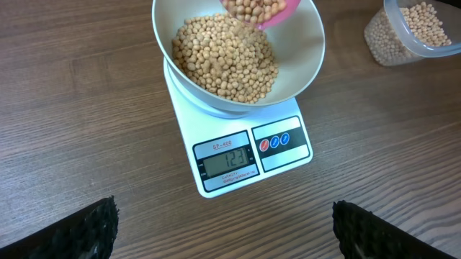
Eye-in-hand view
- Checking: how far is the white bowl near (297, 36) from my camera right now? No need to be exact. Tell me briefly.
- Roughly 0.26m from the viewpoint.
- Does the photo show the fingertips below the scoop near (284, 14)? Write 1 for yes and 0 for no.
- 1.
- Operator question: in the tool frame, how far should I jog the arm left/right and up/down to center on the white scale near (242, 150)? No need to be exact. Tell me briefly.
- Move 0.01m right and 0.07m down.
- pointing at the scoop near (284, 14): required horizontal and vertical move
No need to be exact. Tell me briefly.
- Go 0.04m right and 0.07m up.
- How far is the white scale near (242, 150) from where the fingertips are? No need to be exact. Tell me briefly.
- Approximately 0.18m.
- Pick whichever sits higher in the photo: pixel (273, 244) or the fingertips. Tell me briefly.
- The fingertips are higher in the photo.
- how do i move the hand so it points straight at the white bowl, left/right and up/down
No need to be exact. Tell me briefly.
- Shift 0.08m right and 0.05m up.
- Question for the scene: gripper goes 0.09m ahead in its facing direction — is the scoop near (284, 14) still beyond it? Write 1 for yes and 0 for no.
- 1
